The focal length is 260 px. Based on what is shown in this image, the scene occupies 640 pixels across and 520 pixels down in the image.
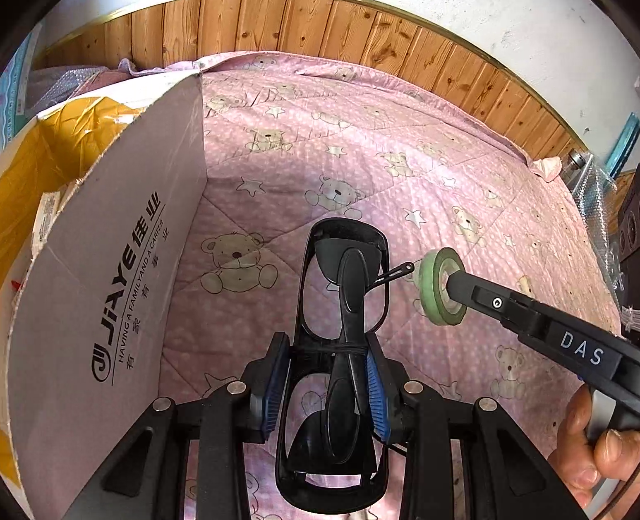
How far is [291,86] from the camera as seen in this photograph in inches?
15.49

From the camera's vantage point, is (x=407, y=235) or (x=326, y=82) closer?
(x=407, y=235)

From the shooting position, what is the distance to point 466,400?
16.5 cm

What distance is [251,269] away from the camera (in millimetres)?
195

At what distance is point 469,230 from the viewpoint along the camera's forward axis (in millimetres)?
284

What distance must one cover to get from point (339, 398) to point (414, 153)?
36.3cm

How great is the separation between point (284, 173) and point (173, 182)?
0.450 feet

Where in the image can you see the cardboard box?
(97, 291)

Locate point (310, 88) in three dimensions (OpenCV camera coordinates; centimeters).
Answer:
(-2.0, -32.6, 40.4)

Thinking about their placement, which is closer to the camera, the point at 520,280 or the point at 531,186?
the point at 520,280

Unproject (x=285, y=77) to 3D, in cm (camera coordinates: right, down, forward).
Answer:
(-7.0, -36.8, 41.4)

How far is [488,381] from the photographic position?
0.178 meters

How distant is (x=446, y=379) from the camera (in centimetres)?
17.4

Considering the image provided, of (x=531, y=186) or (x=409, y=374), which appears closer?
(x=409, y=374)

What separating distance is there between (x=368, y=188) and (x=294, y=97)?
246 mm

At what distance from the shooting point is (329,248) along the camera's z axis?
0.130m

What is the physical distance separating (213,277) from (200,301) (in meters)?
0.022

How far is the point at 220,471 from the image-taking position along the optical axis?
4.0cm
